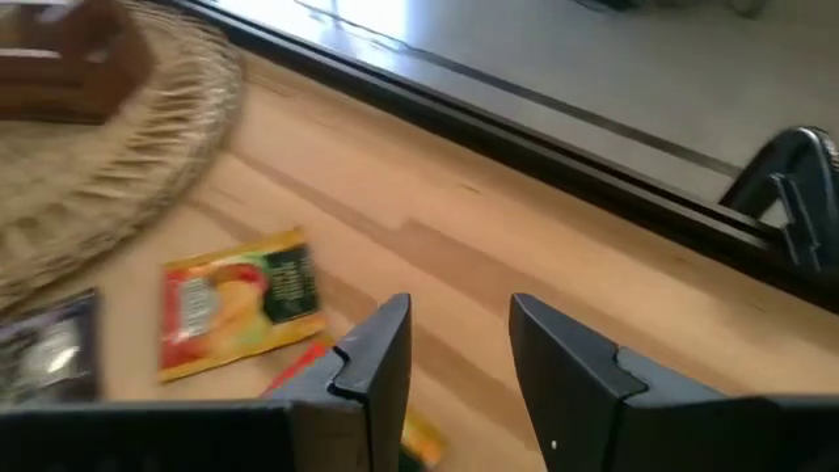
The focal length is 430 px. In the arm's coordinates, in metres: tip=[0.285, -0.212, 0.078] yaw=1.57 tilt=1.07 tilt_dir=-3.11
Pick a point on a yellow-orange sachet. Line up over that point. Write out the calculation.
Yellow-orange sachet: pixel (239, 319)
Spot straight below the gripper: (463, 423)
Gap right in the image ≈ -0.107 m
Gap up in the image ≈ 0.047 m
Image right, in the arm's axes = (cos(yaw), sin(yaw)) = (cos(1.57), sin(1.57)) = (0.001, 1.000)
Image up, in the arm's axes = (-sin(yaw), cos(yaw)) = (-1.000, 0.001)
Move = gap right * image right + gap up * image up = -0.107 * (0.001, 1.000) + 0.047 * (-1.000, 0.001) = (-0.047, -0.107) m
Target = tip + move = (0.285, -0.212) + (-0.047, -0.107) = (0.238, -0.319) m
Distance to move = sqrt((-0.047)^2 + (-0.107)^2) = 0.117 m
Already lined up (within 0.02 m)? 0.117 >= 0.02, so no
